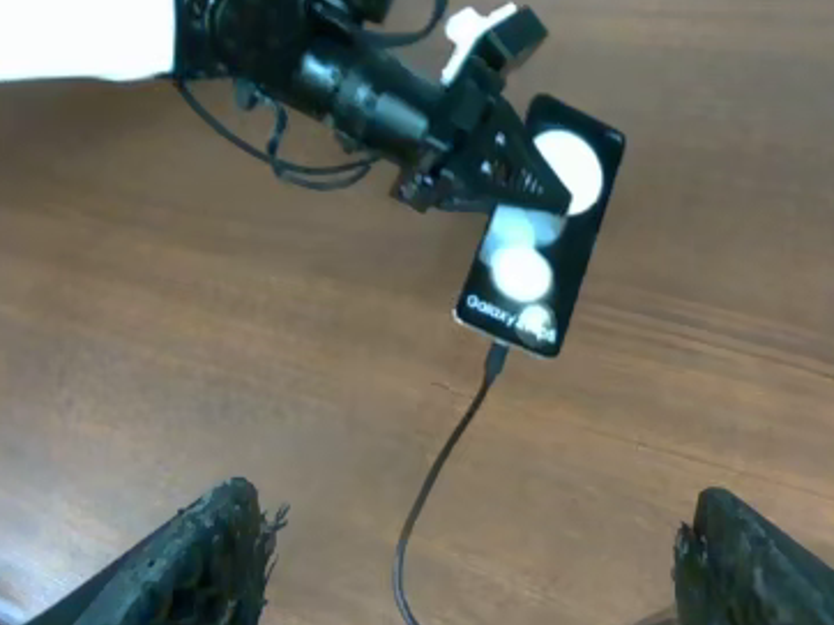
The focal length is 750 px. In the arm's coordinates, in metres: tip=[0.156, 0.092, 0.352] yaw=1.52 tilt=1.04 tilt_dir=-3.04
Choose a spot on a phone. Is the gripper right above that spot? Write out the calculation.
Phone: pixel (528, 264)
Where the gripper would land: below the image
Gap right in the image: about -0.046 m
Gap up in the image: about 0.224 m
Image right, in the arm's axes = (cos(yaw), sin(yaw)) = (cos(1.52), sin(1.52)) = (0.051, 0.999)
Image up, in the arm's axes = (-sin(yaw), cos(yaw)) = (-0.999, 0.051)
Move = gap right * image right + gap up * image up = -0.046 * (0.051, 0.999) + 0.224 * (-0.999, 0.051) = (-0.226, -0.035) m
Goal = tip + move = (0.156, 0.092) + (-0.226, -0.035) = (-0.070, 0.057) m
Length of the move = sqrt((-0.226)^2 + (-0.035)^2) = 0.229 m
Lined up (within 0.02 m)? 0.229 >= 0.02, so no
